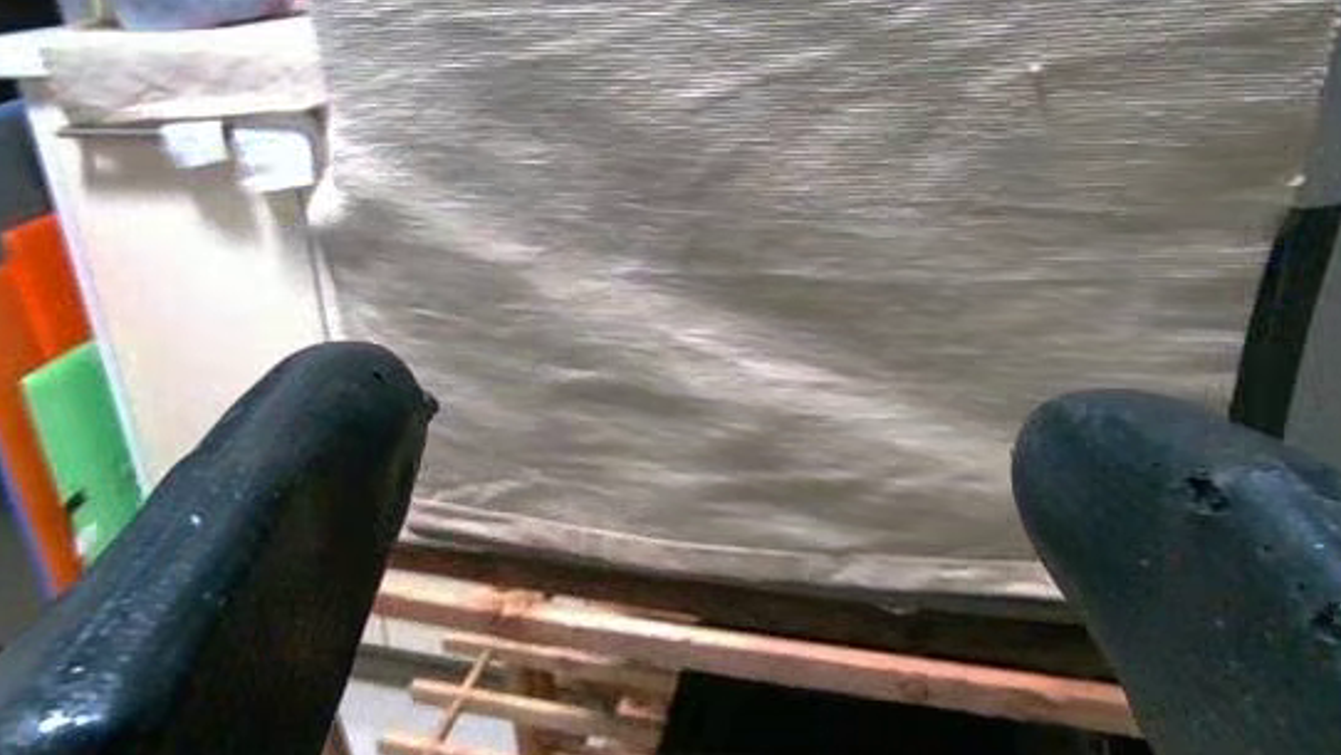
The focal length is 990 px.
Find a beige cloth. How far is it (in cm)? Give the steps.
Location: (849, 147)
Opposite edges: (335, 155), (1305, 155)
Apparent size = 1305 - 335 = 970 px
True size: about 27.8 cm
Depth = focal length * true size / apparent size = 990 * 27.8 / 970 = 28.4 cm
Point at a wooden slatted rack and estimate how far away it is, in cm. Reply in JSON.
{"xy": [750, 654], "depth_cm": 33.9}
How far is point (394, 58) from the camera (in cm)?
30.4
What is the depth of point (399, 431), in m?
0.10
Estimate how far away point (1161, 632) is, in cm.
7.9
